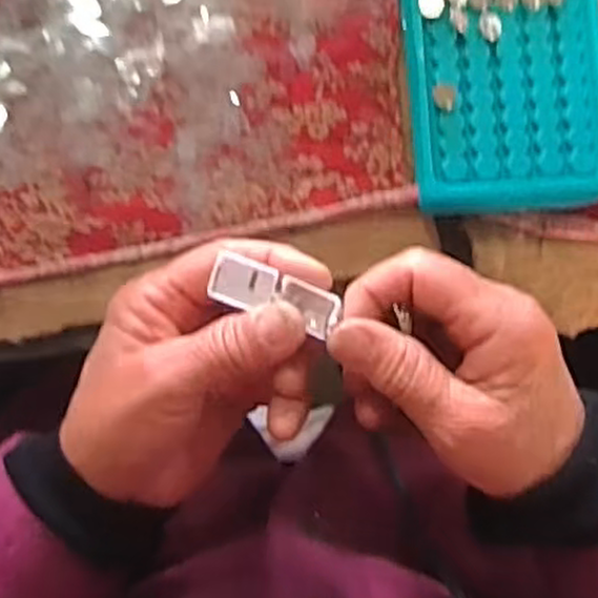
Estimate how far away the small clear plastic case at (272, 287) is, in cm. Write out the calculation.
Endpoints: (211, 271), (338, 319)
True size ≈ 5.5 cm
Size in the image = sqrt((338 - 211)^2 + (319 - 271)^2) = 136 px
Focal length ≈ 770 px
Distance from the camera = focal length * true size / size in the image = 770 * 5.5 / 136 = 31.1 cm
